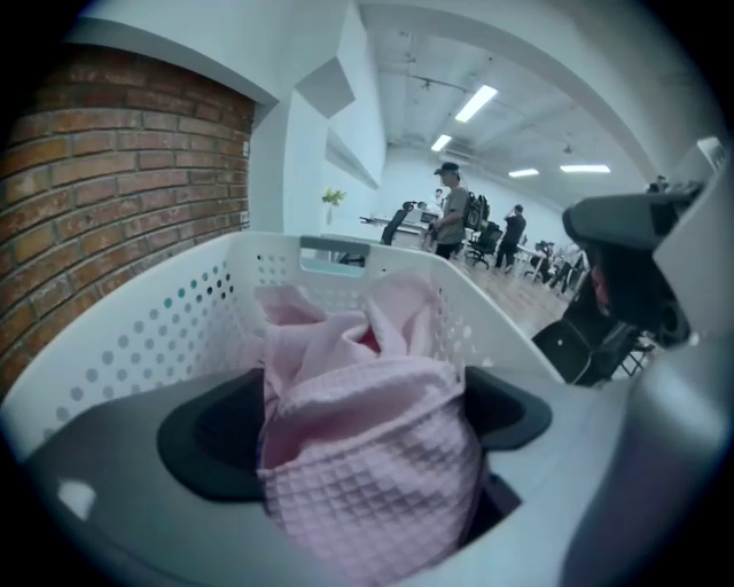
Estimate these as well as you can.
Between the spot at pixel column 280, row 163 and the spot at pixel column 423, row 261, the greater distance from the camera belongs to the spot at pixel column 280, row 163.
